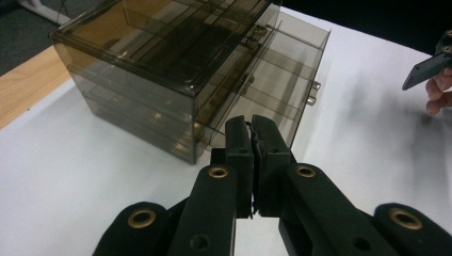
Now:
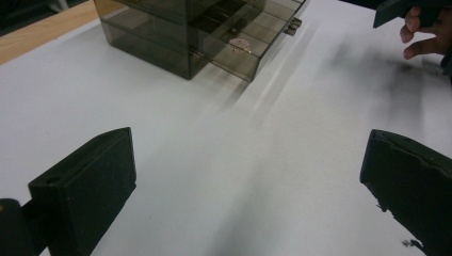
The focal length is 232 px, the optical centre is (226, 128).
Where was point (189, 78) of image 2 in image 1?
[193, 163]
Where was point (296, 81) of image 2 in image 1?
[312, 149]
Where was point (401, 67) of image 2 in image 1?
[421, 119]
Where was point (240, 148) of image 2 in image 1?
out of view
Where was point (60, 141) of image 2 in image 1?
out of view
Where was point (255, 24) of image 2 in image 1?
[259, 68]
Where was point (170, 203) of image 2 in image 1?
out of view
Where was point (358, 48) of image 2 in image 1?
[373, 93]
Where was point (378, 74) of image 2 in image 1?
[397, 128]
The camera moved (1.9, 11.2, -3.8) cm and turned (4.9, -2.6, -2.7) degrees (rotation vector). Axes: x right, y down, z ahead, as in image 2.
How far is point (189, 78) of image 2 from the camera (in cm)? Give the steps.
Same point in image 1: (193, 163)
Lens distortion: small
With the camera's turn undone = (193, 163) rotated by (-4.9, 2.6, 2.7) degrees = (201, 182)
Parallax in y = 182 - 78 = 104 px
Pixels from centre = 182 - 128 = 54 px
Depth = (focal length * move down - pixels from centre * move ahead) / parallax = (232 * 11.2 - 54 * (-3.8)) / 104 = (2598.4 - (-205.2)) / 104 = 2803.6 / 104 = 27.0 cm
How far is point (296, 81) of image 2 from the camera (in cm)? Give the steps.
Same point in image 1: (312, 149)
Lens distortion: small
With the camera's turn undone = (312, 149) rotated by (-4.9, 2.6, 2.7) degrees = (324, 174)
Parallax in y = 174 - 81 = 93 px
Pixels from centre = 174 - 128 = 46 px
Depth = (focal length * move down - pixels from centre * move ahead) / parallax = (232 * 11.2 - 46 * (-3.8)) / 93 = (2598.4 - (-174.8)) / 93 = 2773.2 / 93 = 29.8 cm
